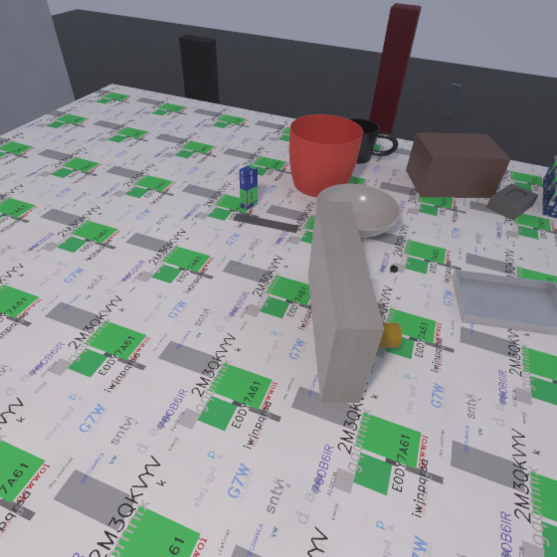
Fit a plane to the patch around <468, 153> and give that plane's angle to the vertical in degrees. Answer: 88 degrees
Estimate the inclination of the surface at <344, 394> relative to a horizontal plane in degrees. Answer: 90 degrees
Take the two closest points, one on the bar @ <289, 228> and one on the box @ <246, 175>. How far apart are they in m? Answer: 0.017 m
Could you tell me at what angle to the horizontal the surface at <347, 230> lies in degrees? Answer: 0 degrees
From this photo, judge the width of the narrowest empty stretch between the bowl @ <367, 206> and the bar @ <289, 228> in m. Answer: 0.035 m
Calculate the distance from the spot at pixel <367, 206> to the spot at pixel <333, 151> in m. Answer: 0.102 m
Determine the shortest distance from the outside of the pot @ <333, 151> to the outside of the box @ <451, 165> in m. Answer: 0.111 m
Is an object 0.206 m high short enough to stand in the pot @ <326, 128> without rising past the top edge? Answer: no
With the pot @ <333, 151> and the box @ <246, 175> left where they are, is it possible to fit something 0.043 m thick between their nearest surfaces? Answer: yes
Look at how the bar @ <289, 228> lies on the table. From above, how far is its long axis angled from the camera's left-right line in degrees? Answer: 16 degrees
